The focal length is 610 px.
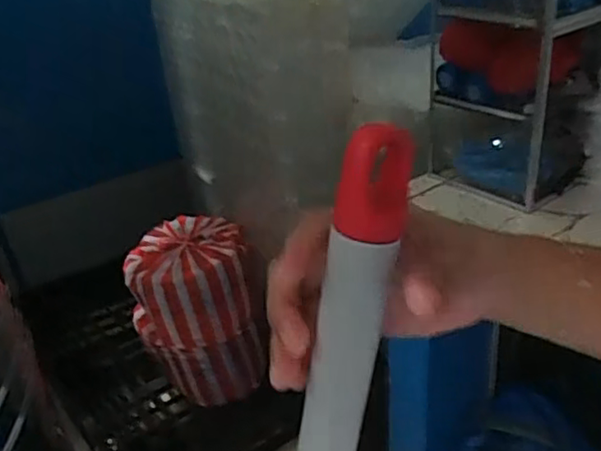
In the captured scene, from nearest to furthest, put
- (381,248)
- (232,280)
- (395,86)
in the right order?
(381,248) < (395,86) < (232,280)

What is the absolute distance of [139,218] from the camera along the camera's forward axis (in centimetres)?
210.6

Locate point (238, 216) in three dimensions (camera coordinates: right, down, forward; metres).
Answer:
(-0.171, -0.026, 1.714)

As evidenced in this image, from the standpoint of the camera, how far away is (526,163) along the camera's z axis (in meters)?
1.061

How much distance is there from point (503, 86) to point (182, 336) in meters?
0.978

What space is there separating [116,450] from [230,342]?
1.299 ft

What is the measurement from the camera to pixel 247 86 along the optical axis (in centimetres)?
135.5

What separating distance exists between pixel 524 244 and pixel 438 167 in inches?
33.69

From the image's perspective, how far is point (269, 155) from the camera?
54.51 inches

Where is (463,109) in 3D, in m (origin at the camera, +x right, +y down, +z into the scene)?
(0.285, -0.204, 1.061)

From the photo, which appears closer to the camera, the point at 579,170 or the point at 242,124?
the point at 579,170

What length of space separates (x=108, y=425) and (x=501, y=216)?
124.2cm

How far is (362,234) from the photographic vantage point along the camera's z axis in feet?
0.819

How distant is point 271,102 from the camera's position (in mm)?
1297

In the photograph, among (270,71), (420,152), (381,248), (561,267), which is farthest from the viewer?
(270,71)

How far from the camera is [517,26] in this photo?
0.995 meters

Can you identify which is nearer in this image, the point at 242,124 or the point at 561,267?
the point at 561,267

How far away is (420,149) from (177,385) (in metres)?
1.001

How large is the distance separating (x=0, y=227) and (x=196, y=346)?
109.5 cm

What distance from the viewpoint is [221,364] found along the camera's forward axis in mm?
1611

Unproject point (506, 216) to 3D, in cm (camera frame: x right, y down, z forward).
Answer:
(35.0, -1.6, 102.5)

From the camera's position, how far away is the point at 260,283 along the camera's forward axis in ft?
5.273

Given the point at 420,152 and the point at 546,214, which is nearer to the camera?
the point at 546,214
